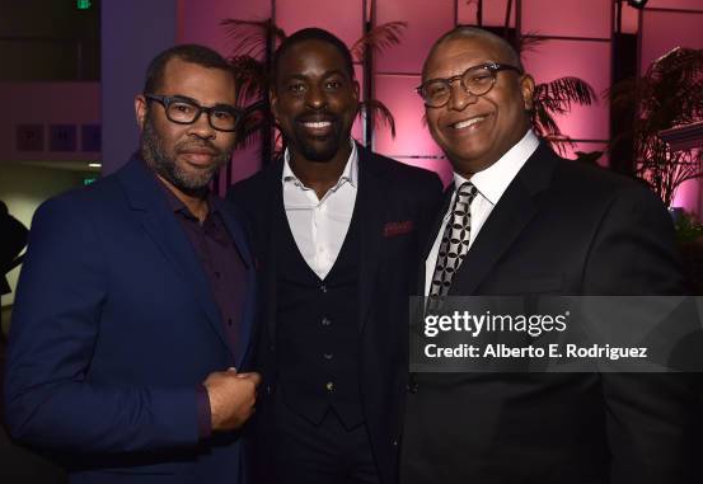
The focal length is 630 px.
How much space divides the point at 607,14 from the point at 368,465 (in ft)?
33.0

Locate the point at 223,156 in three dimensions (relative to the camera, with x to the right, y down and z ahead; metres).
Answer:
(-0.37, -0.24, 1.78)

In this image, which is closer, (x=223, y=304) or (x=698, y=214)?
(x=223, y=304)

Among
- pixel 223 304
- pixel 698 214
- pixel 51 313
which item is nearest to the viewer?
pixel 51 313

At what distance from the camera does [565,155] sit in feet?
31.3

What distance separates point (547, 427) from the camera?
1.48 m

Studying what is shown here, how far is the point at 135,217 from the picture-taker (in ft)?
4.96

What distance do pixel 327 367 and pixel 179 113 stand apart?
0.99 meters

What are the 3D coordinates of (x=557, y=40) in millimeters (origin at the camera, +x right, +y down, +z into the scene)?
(3273, -3214, 10047)

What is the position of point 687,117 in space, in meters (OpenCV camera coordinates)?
(4.48, -1.66, 8.46)

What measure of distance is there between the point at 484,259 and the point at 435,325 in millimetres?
225

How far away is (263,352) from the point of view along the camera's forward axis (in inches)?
85.5

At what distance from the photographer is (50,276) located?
1.33 meters

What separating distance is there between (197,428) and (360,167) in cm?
134

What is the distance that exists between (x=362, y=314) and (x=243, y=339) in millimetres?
570

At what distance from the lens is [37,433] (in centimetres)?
128

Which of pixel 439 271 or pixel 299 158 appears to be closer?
pixel 439 271

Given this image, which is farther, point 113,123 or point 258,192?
point 113,123

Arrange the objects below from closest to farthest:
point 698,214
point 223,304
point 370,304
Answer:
point 223,304, point 370,304, point 698,214

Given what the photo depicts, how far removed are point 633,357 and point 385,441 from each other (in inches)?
38.3

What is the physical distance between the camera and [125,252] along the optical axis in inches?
56.5

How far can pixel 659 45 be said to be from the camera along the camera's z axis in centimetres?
1062

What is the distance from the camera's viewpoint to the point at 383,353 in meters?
2.11
